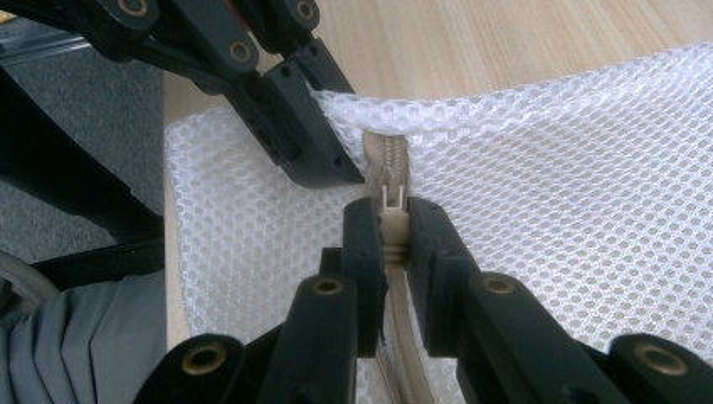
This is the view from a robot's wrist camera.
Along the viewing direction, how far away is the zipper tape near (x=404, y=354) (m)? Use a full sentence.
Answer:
Along the camera's viewing axis, the zipper tape near (x=404, y=354) is 0.091 m out.
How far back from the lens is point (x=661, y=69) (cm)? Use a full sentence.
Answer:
From the viewpoint of this photo, point (x=661, y=69) is 14.2 cm away.
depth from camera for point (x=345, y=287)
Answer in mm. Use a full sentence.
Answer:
In camera coordinates, point (x=345, y=287) has a depth of 65 mm.
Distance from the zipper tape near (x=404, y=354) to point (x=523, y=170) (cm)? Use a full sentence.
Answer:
The vector from point (x=523, y=170) to the zipper tape near (x=404, y=354) has a length of 8.4 cm.
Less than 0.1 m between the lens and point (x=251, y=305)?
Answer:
No.
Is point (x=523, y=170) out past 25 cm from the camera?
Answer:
No.
